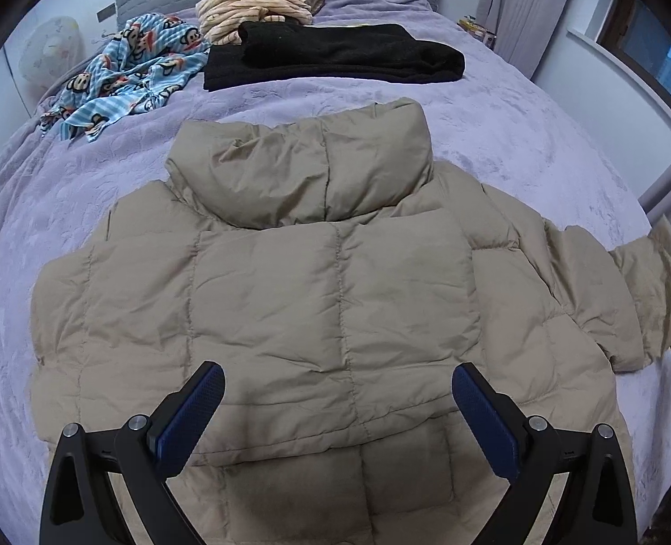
[INFO] point x=456, y=482 observed depth: 12.2cm
[INFO] camera range to point x=570, y=256: 18.3cm
[INFO] point x=221, y=230 camera range: 19.5cm
[INFO] camera range to point x=110, y=274: 15.2cm
[INFO] point x=344, y=267/point x=386, y=428 farther from lens: point x=344, y=267
[INFO] point x=189, y=464 observed depth: 12.2cm
[INFO] Distance (point x=456, y=482, point x=110, y=274): 27.3cm
